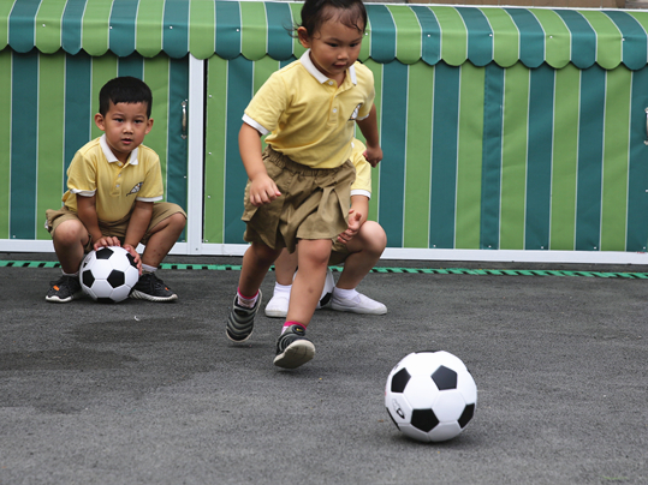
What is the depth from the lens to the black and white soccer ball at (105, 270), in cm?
461.3
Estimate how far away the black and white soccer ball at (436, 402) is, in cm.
248.2
